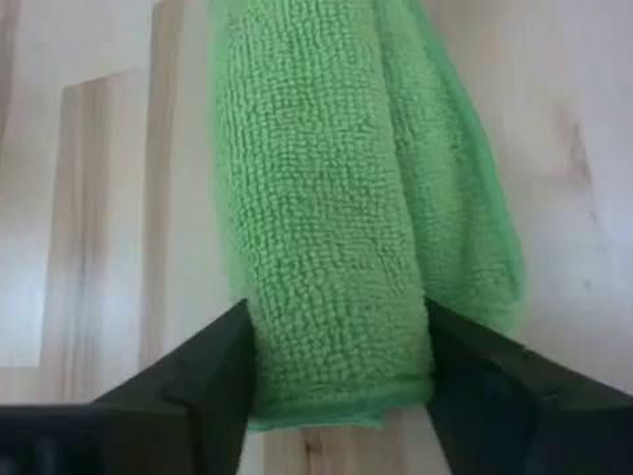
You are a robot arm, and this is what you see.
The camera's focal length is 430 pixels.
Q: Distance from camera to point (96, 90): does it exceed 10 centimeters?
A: Yep.
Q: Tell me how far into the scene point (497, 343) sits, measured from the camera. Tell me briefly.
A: 8 centimeters or so.
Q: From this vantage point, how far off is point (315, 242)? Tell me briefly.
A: 9 centimeters or so.
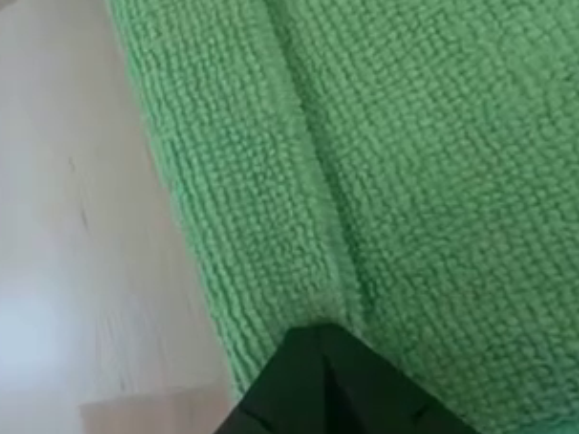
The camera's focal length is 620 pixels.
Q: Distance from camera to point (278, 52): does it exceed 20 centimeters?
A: Nope.
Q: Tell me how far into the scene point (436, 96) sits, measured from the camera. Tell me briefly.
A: 11 centimeters or so.
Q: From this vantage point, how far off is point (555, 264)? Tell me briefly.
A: 10 centimeters or so.
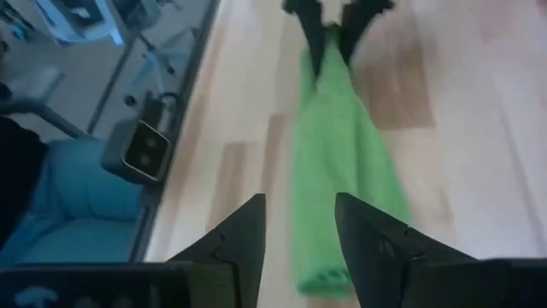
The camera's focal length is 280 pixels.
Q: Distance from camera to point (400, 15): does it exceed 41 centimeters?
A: Nope.
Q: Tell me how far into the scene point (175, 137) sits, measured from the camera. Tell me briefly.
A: 28 centimeters or so.
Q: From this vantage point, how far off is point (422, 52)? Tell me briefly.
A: 25 centimeters or so.
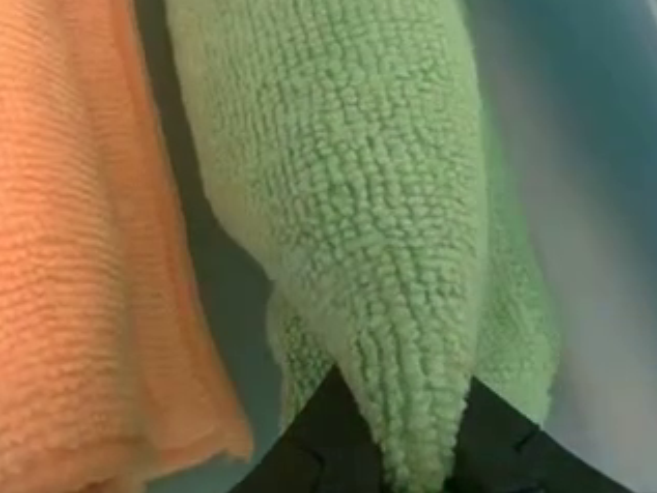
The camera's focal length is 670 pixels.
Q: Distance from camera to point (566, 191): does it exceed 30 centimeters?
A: Nope.
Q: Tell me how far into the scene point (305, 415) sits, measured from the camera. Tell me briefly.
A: 8 centimeters or so.
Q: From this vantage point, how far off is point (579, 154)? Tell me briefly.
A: 17 centimeters or so.
